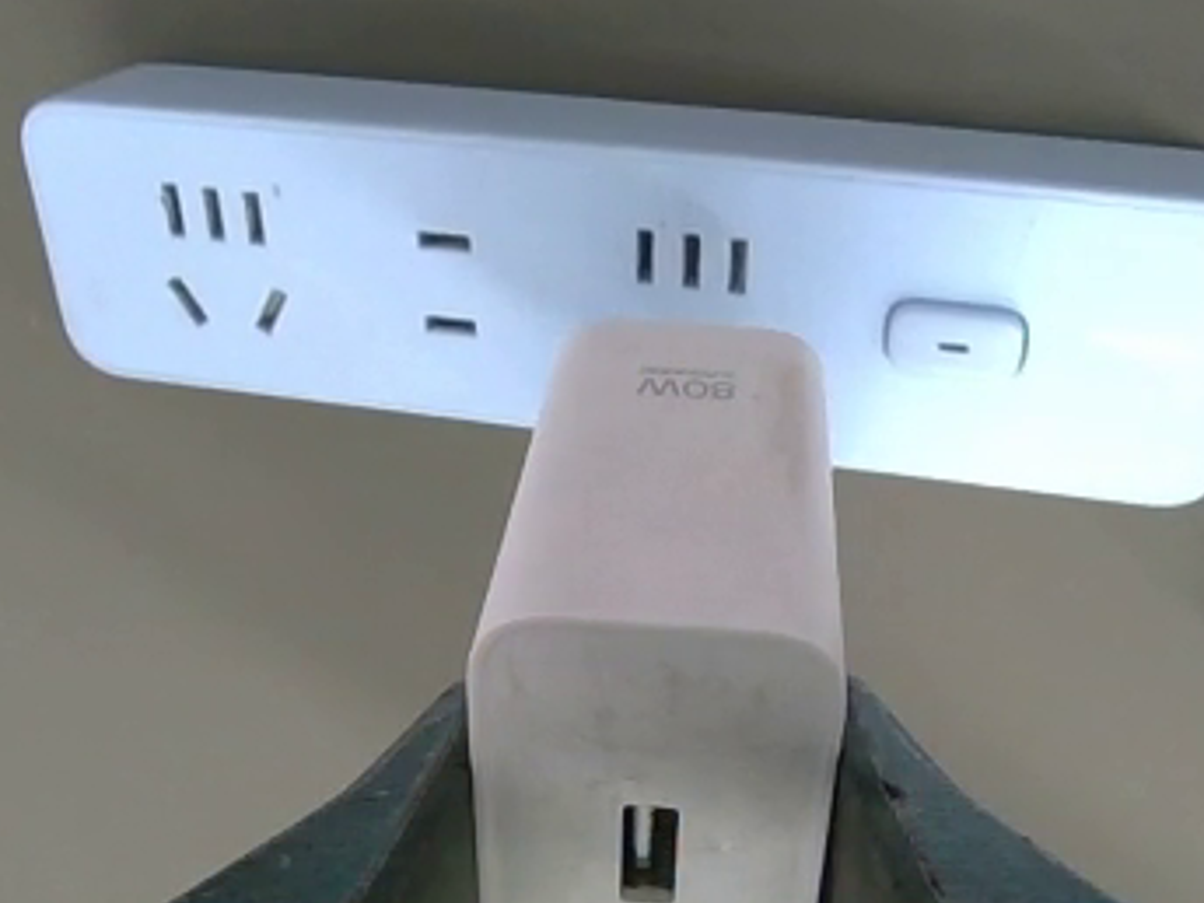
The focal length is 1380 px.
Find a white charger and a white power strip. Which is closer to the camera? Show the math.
White charger: pixel (659, 684), depth ≈ 11.1 cm
White power strip: pixel (1030, 309), depth ≈ 17.8 cm
Depths: 11.1 < 17.8
Answer: white charger
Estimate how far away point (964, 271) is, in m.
0.178
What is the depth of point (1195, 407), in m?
0.180
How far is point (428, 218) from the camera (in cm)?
19.1
